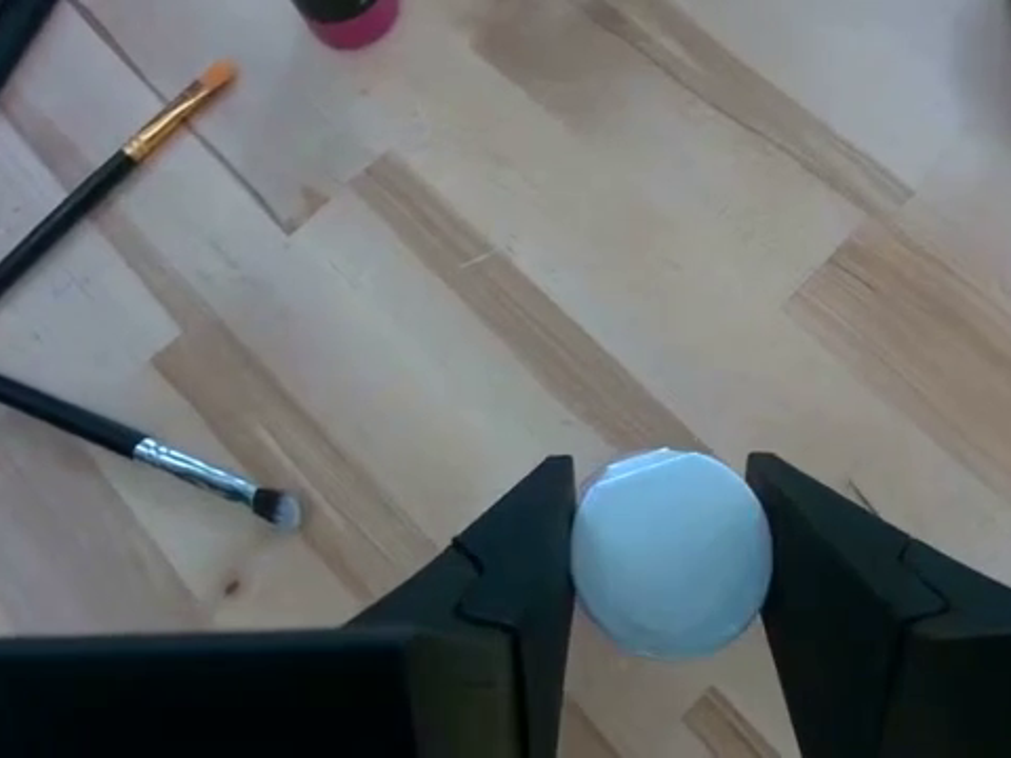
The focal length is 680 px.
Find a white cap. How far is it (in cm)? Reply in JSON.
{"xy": [670, 537], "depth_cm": 8.9}
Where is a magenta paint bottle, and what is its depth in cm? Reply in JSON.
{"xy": [340, 30], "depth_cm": 21.7}
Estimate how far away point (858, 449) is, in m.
0.170
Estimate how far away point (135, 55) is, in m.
0.236
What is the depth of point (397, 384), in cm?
18.7
